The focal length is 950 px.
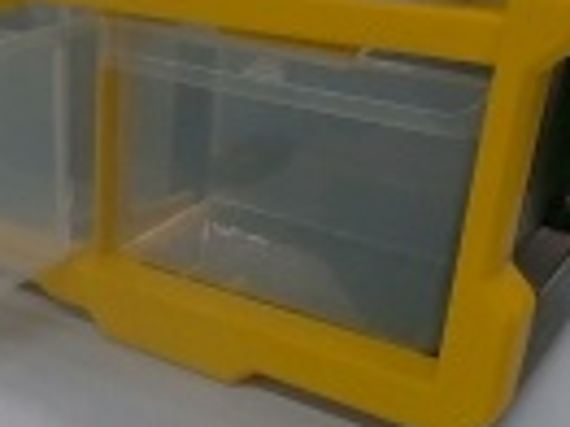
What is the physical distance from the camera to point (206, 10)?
272 mm

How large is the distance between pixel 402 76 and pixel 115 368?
4.94 inches

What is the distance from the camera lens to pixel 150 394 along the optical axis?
28.7 cm

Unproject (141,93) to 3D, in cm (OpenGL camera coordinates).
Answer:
(-4.4, 3.7, -29.3)

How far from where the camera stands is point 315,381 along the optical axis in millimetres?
282

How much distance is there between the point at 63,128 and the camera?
0.290 metres

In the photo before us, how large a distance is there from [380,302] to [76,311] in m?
0.112

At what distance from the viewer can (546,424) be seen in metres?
0.297

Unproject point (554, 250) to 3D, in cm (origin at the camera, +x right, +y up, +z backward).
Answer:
(7.3, -1.1, -29.1)

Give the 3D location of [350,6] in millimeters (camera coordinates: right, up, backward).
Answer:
(15, 51, -252)

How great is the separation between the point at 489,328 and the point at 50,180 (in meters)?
0.135

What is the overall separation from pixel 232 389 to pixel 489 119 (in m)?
0.111

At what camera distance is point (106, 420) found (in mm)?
271

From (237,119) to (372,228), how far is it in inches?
1.95

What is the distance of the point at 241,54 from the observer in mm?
270

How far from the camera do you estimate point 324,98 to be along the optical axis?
10.24 inches

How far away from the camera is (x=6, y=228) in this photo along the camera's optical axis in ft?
0.914
